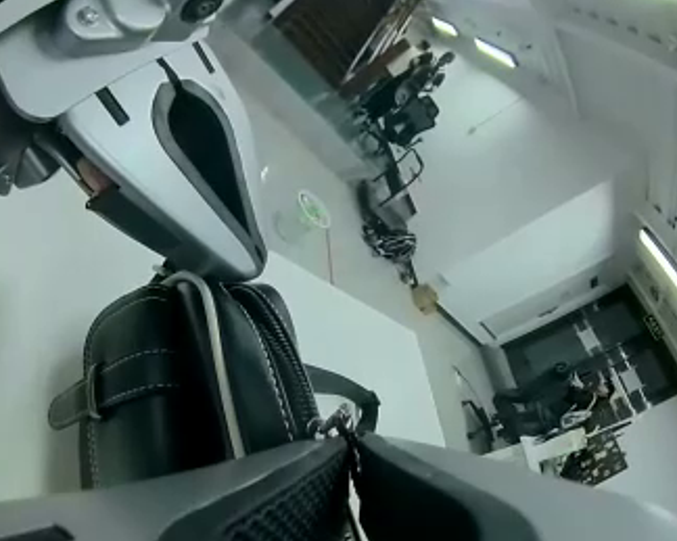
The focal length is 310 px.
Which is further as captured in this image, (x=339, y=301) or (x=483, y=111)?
(x=483, y=111)

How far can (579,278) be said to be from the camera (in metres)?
3.515

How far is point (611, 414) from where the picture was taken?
3.139 m

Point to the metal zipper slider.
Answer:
(341, 422)

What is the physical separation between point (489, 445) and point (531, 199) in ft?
8.577

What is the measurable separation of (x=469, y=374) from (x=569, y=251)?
6.213 ft

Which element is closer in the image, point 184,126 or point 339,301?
point 184,126

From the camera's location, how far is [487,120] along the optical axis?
365.4 cm

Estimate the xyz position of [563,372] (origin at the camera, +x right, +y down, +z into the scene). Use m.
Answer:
(2.112, 0.958, 2.470)

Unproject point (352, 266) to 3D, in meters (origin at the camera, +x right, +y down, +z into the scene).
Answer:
(0.110, -0.034, 2.572)

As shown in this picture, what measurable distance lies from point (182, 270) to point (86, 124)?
76 millimetres

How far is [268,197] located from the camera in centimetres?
210.3

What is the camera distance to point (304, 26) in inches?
152.59

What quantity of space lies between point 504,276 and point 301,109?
2888 mm

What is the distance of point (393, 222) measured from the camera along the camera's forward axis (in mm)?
3481

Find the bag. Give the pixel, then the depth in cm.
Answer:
(184, 379), 12.2 cm

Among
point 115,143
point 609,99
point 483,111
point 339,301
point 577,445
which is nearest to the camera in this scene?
point 115,143

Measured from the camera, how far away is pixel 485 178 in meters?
3.318

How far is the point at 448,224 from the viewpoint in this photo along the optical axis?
11.212 feet
